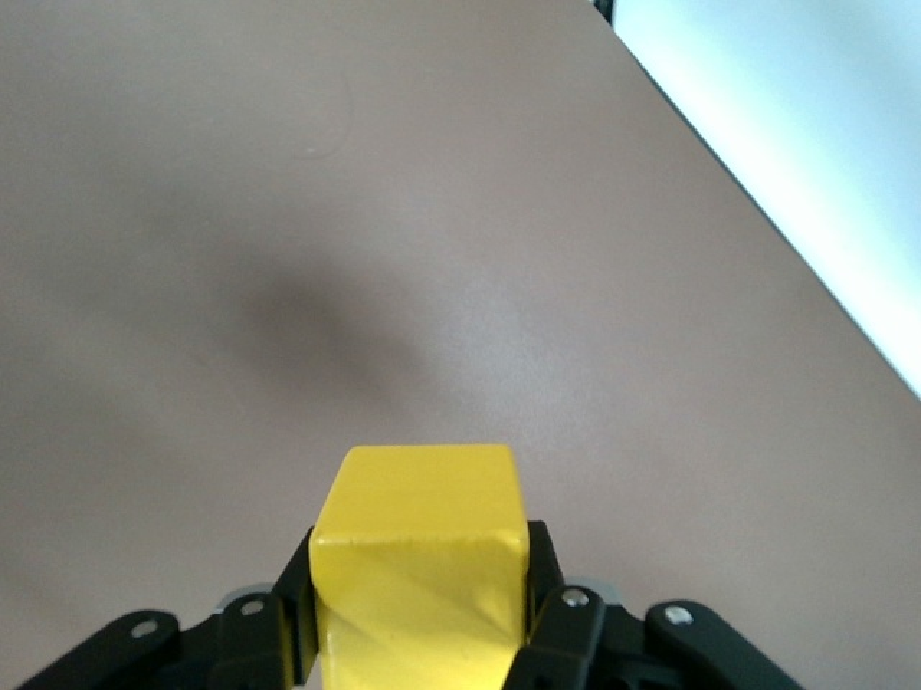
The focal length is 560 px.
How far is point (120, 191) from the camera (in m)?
0.31
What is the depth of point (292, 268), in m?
0.32
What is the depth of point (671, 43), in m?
0.34
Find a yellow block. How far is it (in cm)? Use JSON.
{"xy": [420, 532], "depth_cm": 12.5}
